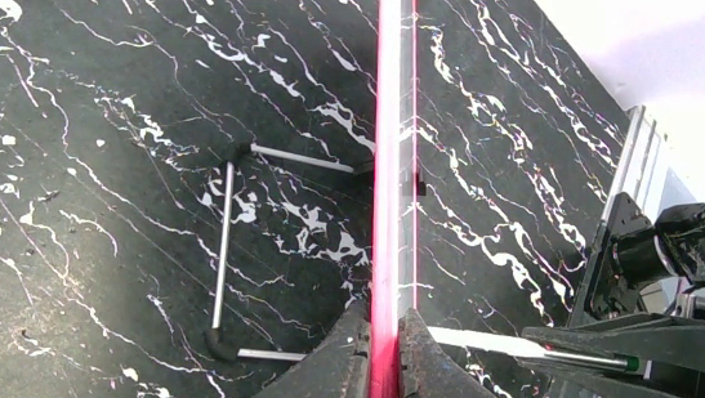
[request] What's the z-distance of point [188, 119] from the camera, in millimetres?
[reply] Approximately 407 millimetres.
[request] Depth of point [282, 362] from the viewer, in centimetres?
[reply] The depth is 37.7 centimetres.
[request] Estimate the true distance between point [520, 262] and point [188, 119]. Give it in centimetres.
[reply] 33.4 centimetres
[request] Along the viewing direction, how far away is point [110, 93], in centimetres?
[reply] It's roughly 38.4 centimetres from the lens.
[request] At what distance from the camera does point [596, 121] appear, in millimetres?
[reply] Point [596, 121] sits about 717 millimetres away.
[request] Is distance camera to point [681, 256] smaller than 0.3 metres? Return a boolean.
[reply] False
